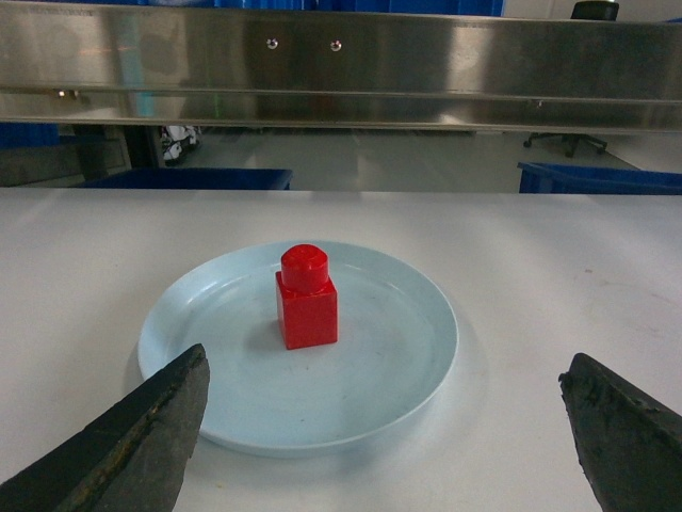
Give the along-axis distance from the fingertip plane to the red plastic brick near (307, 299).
approx. 12.3 centimeters
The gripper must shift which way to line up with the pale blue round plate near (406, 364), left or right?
right
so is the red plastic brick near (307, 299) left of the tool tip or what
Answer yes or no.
yes
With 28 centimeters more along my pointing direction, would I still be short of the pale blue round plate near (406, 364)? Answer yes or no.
no
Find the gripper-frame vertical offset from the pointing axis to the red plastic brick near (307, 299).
down by 6.7 centimeters
